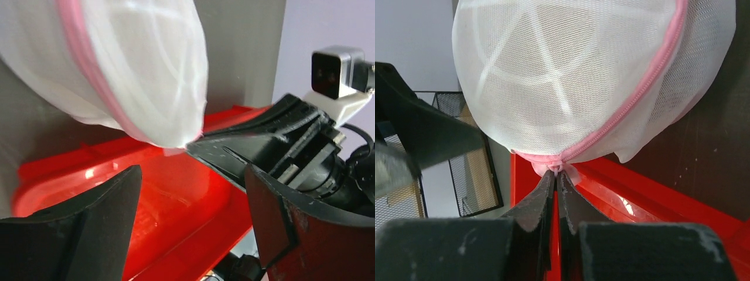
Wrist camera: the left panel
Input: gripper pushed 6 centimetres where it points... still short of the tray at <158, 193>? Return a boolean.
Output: True
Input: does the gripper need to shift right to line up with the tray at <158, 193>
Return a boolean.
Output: False
